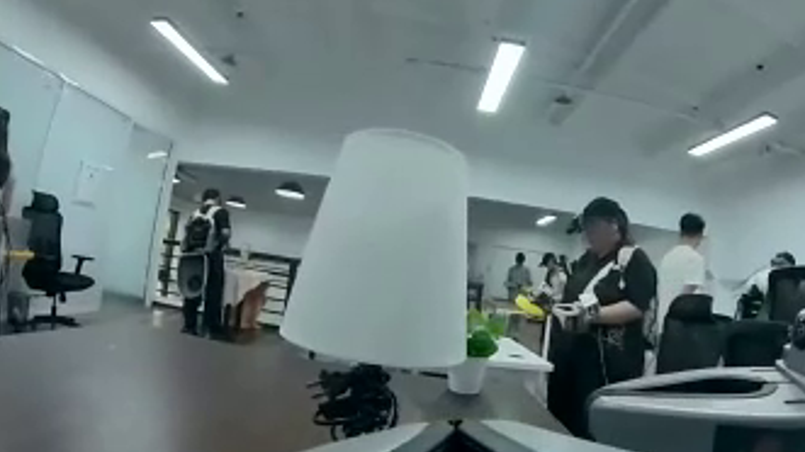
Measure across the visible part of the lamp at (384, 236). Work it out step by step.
Real span ≈ 18.8 cm
Edges: (370, 363), (397, 129)
Apparent span = √((397 − 370)² + (363 − 129)²) = 236 px
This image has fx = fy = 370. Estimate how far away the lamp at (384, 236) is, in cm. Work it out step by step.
Distance from the camera = focal length × real span ÷ apparent span = 370 × 18.8 ÷ 236 = 29.5 cm
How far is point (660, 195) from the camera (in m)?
5.08
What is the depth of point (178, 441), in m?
0.40
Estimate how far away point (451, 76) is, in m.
4.49
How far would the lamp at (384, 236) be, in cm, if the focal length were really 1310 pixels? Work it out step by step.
Distance from the camera = focal length × real span ÷ apparent span = 1310 × 18.8 ÷ 236 = 104.4 cm
